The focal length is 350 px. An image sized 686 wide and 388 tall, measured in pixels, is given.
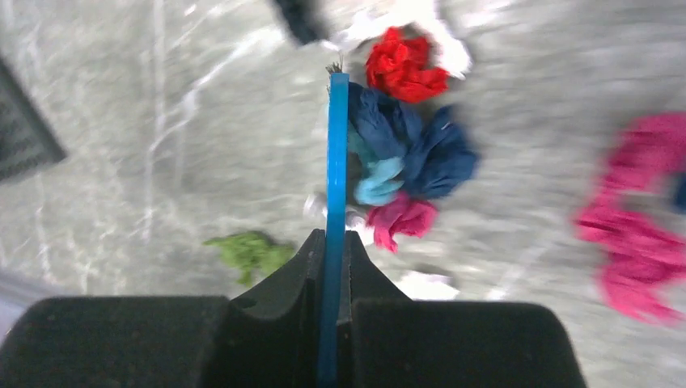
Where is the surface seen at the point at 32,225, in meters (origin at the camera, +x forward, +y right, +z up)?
(0.399, -0.364, -0.039)

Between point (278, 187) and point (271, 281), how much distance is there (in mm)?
179

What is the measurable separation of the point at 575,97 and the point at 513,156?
4.2 centimetres

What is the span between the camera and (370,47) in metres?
0.198

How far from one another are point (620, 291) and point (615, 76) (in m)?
0.112

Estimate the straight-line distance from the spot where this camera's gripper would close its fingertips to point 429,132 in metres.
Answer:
0.087

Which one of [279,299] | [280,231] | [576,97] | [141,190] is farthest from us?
[141,190]

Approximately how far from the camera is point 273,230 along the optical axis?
28.2cm

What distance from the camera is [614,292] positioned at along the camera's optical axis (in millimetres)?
188

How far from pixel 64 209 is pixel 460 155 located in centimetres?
40.0

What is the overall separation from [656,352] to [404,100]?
0.228 metres

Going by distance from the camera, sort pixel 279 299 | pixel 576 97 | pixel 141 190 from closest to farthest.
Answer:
pixel 279 299 → pixel 576 97 → pixel 141 190

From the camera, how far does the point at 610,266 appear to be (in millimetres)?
188

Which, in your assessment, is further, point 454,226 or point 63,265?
point 63,265

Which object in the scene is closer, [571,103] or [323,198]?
[571,103]

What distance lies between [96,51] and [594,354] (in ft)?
1.376

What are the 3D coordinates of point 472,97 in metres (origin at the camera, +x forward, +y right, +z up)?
(0.193, 0.068, 0.052)

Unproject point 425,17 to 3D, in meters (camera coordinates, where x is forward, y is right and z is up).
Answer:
(0.183, 0.040, 0.092)

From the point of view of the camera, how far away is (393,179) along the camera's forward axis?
0.203 metres

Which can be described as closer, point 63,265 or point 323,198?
point 323,198

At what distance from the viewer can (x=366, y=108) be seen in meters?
0.182

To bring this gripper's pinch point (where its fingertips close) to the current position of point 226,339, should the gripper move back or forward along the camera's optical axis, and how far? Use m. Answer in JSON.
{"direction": "back", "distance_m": 0.114}

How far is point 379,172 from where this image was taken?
0.629 feet

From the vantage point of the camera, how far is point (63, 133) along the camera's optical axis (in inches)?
12.33

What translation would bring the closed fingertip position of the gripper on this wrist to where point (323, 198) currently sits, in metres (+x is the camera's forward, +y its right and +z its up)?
(0.104, -0.013, 0.014)

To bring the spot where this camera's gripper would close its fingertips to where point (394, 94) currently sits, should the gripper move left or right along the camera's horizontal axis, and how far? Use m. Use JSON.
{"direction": "right", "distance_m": 0.030}

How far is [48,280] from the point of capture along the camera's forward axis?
446 millimetres
